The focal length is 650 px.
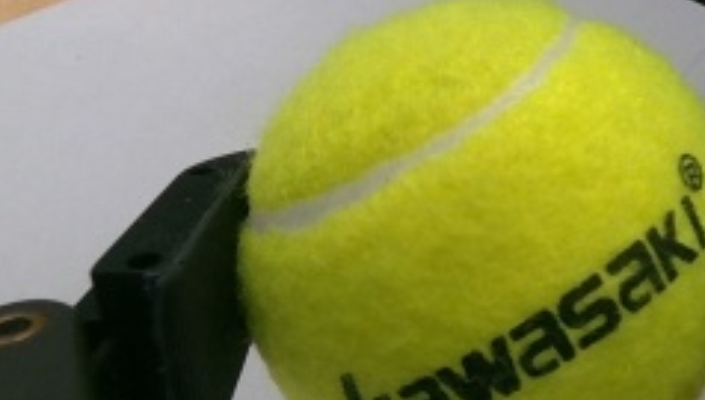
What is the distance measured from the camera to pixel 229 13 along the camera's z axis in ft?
1.33

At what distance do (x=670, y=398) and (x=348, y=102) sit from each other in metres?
0.04

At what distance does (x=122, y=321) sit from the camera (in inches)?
2.92

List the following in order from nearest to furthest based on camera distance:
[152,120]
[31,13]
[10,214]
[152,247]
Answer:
[152,247] < [10,214] < [152,120] < [31,13]

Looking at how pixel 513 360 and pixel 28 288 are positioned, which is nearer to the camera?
pixel 513 360

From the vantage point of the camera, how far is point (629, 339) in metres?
0.06

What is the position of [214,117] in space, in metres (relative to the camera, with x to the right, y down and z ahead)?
(-0.067, -0.041, 0.338)

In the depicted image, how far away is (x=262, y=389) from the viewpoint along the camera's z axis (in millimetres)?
235

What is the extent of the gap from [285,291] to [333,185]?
12 millimetres

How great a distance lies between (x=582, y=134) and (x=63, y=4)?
403 mm

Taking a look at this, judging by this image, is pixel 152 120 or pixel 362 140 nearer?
pixel 362 140

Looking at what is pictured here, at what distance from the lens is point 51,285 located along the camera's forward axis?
0.861 feet

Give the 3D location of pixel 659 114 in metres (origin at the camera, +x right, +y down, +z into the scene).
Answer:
(0.029, -0.008, 0.059)

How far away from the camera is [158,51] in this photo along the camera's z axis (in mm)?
373

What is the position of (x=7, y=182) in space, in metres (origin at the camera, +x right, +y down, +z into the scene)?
(-0.148, -0.007, 0.300)

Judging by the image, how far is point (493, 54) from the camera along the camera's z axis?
60 mm

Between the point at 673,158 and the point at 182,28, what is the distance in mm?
367

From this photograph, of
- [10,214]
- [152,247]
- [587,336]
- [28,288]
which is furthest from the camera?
[10,214]

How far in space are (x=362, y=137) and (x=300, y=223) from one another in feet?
0.03

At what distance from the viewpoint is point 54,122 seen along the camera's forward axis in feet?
1.08

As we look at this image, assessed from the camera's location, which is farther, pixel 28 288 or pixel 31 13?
pixel 31 13

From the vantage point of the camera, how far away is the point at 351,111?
6.3 centimetres
